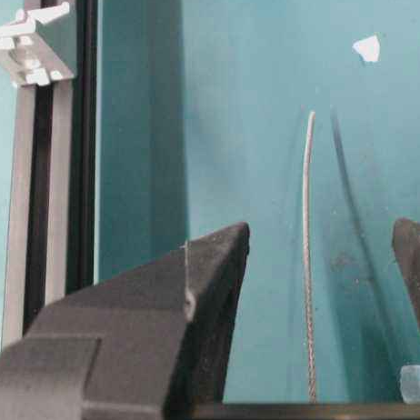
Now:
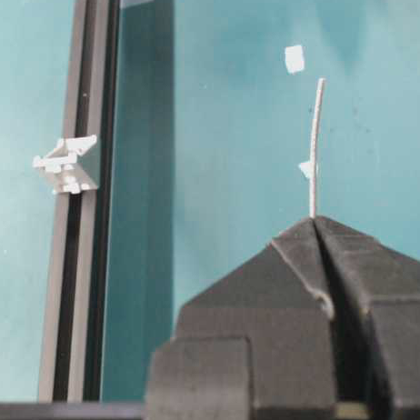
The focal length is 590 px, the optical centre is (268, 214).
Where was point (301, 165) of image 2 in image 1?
[357, 46]
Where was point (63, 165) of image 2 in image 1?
[17, 38]
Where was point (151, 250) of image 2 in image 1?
[155, 166]
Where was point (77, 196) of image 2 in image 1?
[47, 89]
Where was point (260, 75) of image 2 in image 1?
out of view
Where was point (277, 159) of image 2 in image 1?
[323, 38]
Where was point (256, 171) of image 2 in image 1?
[295, 55]
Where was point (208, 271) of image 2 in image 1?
[234, 192]
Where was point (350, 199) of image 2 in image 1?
out of view
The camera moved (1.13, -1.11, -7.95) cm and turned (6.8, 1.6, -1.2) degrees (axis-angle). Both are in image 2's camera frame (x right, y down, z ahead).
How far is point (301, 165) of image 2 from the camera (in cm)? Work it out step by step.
Same point in image 1: (357, 46)
Lens distortion: small
Without the rotation = (357, 46) rotated by (-6.8, -1.6, 1.2) degrees = (341, 122)
Parallax in y = 122 − 165 = -43 px
Pixels from centre = 122 − 214 = -92 px
Depth = (focal length × move down − pixels from centre × move ahead) / parallax = (590 × (-1.11) − (-92) × (-7.95)) / (-43) = (-654.9 − 731.4) / (-43) = -1386.3 / (-43) = 32.2 cm
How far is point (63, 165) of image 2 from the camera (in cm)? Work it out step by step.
Same point in image 1: (17, 38)
Lens distortion: small
Without the rotation = (17, 38) rotated by (-6.8, -1.6, 1.2) degrees = (8, 105)
Parallax in y = 105 − 165 = -60 px
Pixels from centre = 105 − 214 = -109 px
Depth = (focal length × move down − pixels from centre × move ahead) / parallax = (590 × (-1.11) − (-109) × (-7.95)) / (-60) = (-654.9 − 866.55) / (-60) = -1521.45 / (-60) = 25.4 cm
